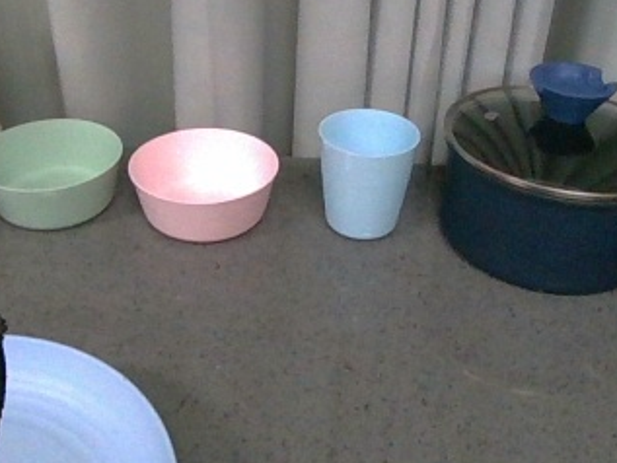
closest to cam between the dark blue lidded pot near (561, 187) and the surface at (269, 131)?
the dark blue lidded pot near (561, 187)
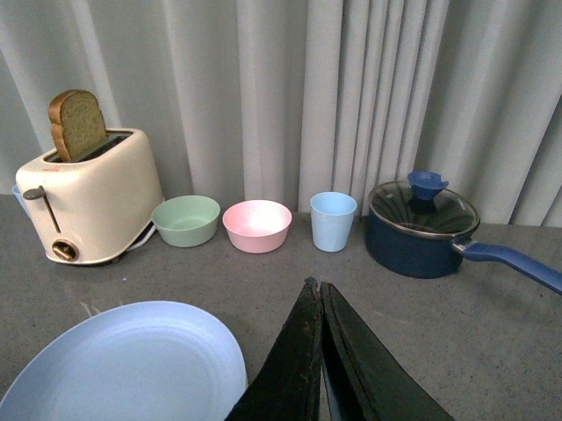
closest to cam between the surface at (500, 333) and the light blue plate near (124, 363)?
the light blue plate near (124, 363)
